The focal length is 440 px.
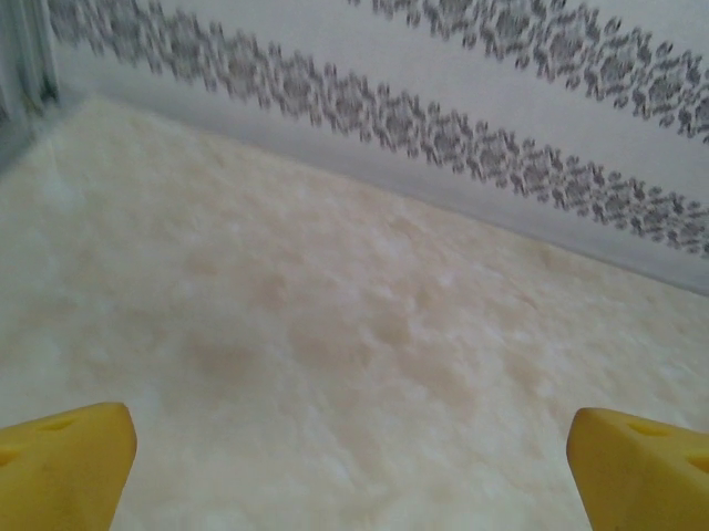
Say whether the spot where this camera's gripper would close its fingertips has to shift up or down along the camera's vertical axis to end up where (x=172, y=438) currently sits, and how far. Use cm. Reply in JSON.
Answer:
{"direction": "down", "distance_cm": 7.3}

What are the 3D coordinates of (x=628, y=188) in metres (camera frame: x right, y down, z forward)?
(0.344, -0.099, 0.528)

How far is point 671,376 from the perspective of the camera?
0.467m

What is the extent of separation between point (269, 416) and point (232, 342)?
0.064 meters

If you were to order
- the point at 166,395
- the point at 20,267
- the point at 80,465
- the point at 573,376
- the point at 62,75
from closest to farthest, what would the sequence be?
the point at 80,465
the point at 166,395
the point at 20,267
the point at 573,376
the point at 62,75

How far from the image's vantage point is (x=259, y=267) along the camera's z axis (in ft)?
1.270

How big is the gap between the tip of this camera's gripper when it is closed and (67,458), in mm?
53

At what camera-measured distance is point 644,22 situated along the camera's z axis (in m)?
0.401

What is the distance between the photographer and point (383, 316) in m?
0.394

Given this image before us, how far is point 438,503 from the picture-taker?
0.300 metres

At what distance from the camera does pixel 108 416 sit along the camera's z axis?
0.086 metres

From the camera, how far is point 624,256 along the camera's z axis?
590mm

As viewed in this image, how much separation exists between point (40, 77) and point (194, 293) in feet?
1.083

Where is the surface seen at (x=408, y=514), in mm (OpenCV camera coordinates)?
(41, 165, 289)

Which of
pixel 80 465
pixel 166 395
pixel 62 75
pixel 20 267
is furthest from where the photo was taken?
pixel 62 75

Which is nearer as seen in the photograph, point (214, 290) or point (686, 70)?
point (214, 290)

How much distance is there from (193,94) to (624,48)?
1.458 feet

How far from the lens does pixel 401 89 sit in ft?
1.520

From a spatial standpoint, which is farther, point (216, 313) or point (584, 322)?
point (584, 322)

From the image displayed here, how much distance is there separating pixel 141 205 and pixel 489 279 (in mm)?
358

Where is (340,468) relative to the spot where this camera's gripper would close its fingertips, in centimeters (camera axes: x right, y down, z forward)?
(-0.5, 10.1, 20.1)

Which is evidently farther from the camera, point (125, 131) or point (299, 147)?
point (299, 147)

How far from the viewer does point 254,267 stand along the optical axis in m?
0.385

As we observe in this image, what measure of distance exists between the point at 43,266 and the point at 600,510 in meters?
0.368

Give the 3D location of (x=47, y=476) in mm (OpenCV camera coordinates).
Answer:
(-48, 33, 69)

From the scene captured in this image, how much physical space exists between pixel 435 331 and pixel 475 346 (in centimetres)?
4.1

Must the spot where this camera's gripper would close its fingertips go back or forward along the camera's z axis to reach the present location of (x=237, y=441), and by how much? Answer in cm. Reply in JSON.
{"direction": "forward", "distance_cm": 19.1}
